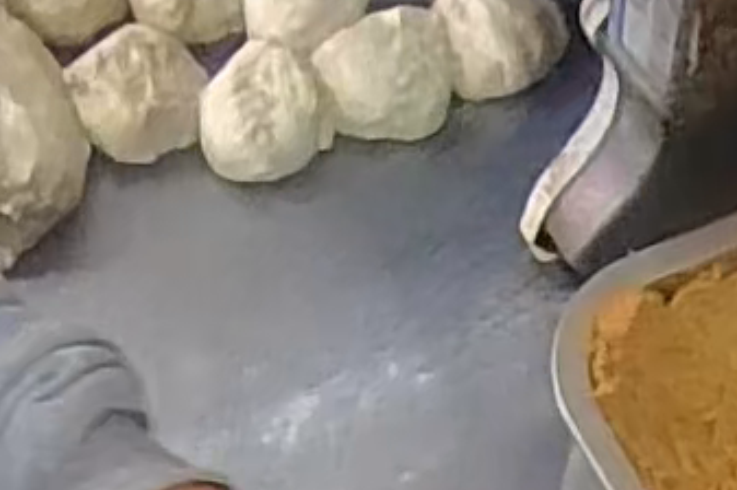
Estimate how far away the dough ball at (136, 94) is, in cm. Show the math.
Edges: (64, 78), (208, 78)
Physical size ≈ 7.4 cm
Size in the image = 208 - 64 = 144 px
Focal length ≈ 1290 px
Distance = focal length · physical size / size in the image = 1290 · 7.4 / 144 = 66.3 cm
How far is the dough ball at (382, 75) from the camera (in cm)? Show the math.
Edges: (316, 74), (453, 74)
Physical size ≈ 7.1 cm
Size in the image = 453 - 316 = 137 px
Distance = focal length · physical size / size in the image = 1290 · 7.1 / 137 = 66.9 cm
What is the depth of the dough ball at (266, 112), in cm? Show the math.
Edges: (266, 40), (266, 185)
Physical size ≈ 7.4 cm
Size in the image = 185 - 40 = 145 px
Distance = focal length · physical size / size in the image = 1290 · 7.4 / 145 = 65.8 cm
